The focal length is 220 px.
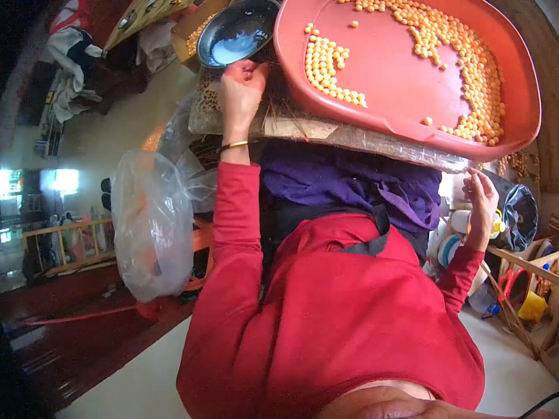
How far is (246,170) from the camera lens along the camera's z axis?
0.32m

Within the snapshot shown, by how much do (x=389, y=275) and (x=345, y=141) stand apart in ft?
0.75

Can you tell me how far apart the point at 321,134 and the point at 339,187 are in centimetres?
12.8

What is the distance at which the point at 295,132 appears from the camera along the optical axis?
0.36 m

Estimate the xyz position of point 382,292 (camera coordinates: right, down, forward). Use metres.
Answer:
(0.117, 0.097, 0.215)

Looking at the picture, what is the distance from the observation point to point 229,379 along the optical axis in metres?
0.14

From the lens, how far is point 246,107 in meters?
0.28

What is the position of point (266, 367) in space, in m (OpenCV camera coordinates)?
(-0.016, 0.133, 0.146)

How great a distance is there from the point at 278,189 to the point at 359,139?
0.670 feet

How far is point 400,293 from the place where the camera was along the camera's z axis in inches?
8.45

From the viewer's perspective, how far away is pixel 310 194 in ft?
1.46

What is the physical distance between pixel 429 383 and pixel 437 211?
362 mm

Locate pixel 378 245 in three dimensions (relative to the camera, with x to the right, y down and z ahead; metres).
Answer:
(0.147, 0.055, 0.295)

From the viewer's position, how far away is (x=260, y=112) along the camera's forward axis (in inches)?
14.89

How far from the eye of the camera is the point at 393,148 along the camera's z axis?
0.32 meters

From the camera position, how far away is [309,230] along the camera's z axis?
1.196 feet
